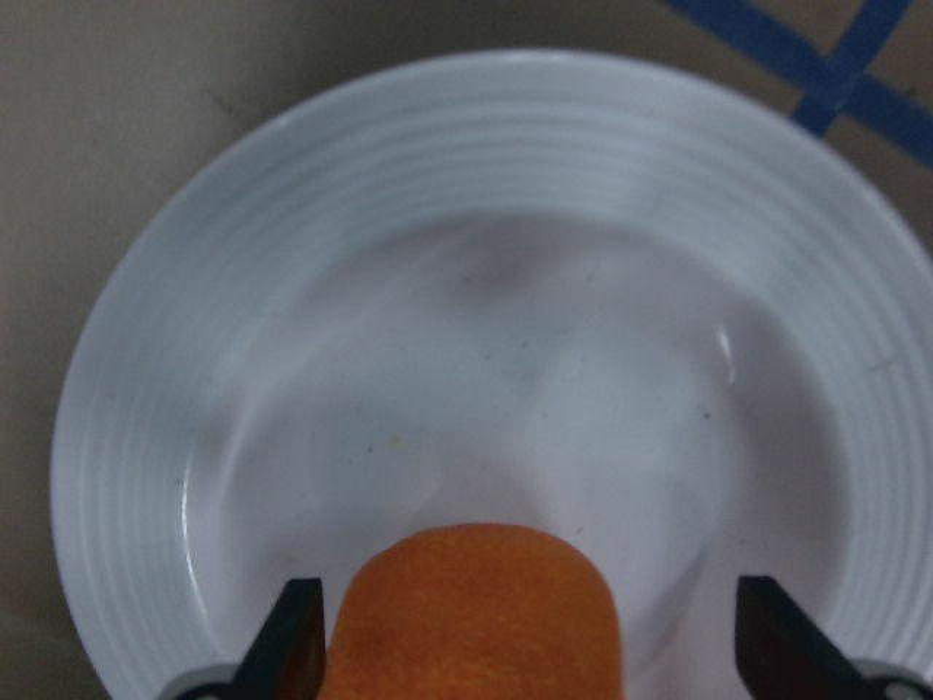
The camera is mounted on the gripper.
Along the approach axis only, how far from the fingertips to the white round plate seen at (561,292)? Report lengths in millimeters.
Still 13 mm.
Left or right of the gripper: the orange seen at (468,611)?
Left!
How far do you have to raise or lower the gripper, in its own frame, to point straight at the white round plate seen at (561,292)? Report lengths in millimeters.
It's 71 mm up in the gripper's frame.
